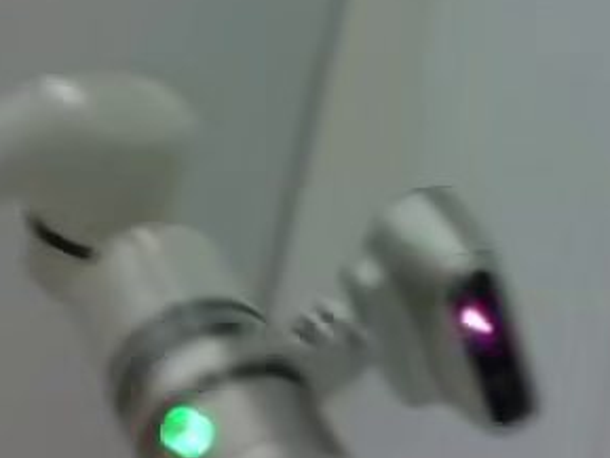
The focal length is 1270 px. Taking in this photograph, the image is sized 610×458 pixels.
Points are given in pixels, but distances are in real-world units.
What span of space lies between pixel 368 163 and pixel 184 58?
275mm

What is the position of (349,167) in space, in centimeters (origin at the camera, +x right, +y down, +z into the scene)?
(4.2, -5.8, 120.5)

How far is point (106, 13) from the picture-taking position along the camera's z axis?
4.313 feet

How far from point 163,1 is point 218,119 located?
13.3cm

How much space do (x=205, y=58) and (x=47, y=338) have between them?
0.327 m

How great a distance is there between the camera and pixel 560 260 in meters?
0.795

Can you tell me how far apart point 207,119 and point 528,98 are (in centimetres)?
52.5

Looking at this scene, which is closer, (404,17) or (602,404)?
(602,404)

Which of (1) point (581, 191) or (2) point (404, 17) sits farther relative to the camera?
(2) point (404, 17)

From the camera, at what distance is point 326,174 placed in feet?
4.153

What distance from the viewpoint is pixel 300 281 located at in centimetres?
128.4

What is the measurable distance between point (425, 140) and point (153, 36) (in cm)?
40.5

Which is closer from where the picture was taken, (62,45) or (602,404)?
(602,404)

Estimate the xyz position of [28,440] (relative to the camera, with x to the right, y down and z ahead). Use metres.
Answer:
(-0.278, 0.213, 1.346)

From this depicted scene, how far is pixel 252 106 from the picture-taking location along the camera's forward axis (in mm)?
1332

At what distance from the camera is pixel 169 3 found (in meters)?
1.321

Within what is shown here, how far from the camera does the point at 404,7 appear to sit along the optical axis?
1.133 meters

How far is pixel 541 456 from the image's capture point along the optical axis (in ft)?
2.555

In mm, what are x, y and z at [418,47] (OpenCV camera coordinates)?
(97, -155, 1082)

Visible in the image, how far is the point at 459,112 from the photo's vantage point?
979mm

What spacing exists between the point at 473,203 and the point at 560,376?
0.188m
